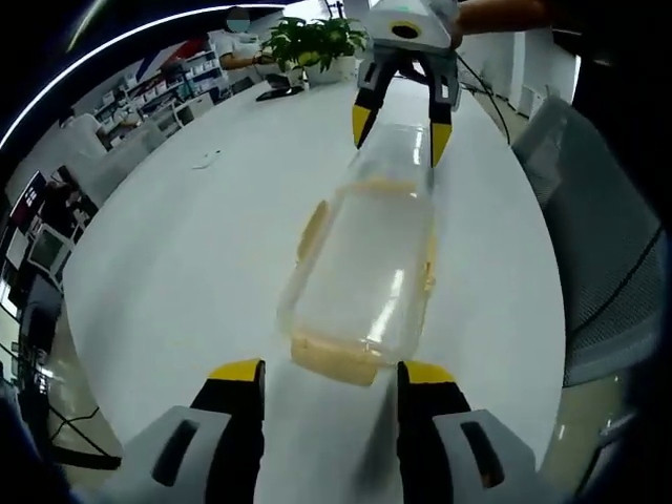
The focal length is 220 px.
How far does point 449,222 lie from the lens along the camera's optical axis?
0.203 metres

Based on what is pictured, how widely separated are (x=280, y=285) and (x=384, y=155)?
225mm

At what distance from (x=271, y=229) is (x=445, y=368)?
0.206 m

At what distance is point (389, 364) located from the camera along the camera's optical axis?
140mm

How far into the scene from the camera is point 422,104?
42.0cm

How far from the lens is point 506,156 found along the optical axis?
272 mm

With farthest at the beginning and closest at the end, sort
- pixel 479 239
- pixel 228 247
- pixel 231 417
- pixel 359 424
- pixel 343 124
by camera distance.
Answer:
pixel 343 124, pixel 228 247, pixel 479 239, pixel 359 424, pixel 231 417

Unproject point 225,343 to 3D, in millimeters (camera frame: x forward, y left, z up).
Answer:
(163, 90, -71)

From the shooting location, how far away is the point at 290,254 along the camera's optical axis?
205 mm

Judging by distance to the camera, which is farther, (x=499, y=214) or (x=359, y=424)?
(x=499, y=214)

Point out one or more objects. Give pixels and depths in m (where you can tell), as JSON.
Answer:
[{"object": "round white desk", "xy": [179, 263], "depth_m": 0.222}, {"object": "clear rectangular plastic food container", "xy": [362, 268]}]

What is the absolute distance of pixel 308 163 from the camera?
29.2cm

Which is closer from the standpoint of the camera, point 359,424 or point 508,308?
point 359,424

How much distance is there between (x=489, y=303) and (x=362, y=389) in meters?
0.124

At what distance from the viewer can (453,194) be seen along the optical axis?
225 mm

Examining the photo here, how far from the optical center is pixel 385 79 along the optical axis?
0.542 feet

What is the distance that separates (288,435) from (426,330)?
0.420 ft

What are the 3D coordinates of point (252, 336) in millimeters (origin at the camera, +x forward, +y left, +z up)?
(165, 64, -62)
